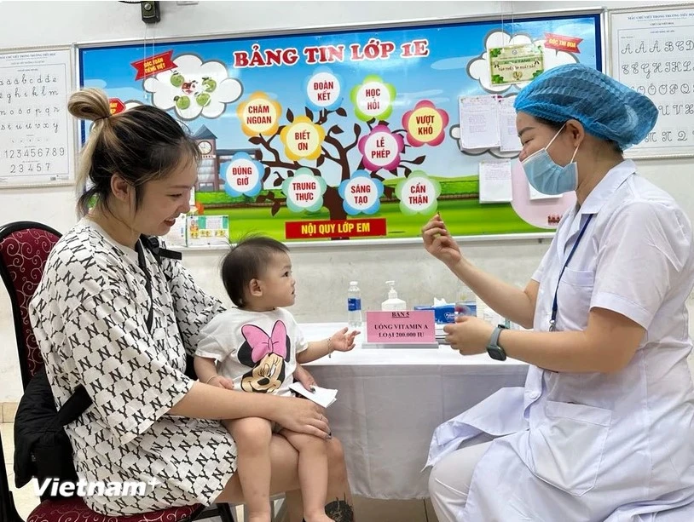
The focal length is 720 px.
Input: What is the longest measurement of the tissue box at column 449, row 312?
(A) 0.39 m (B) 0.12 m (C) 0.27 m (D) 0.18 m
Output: (D)
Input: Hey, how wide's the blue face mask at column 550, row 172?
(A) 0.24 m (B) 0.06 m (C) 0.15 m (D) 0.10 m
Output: (C)
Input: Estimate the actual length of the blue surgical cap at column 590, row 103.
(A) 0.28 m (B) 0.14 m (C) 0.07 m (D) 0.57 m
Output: (A)
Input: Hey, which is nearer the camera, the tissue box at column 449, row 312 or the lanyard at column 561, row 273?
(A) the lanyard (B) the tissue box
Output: (A)
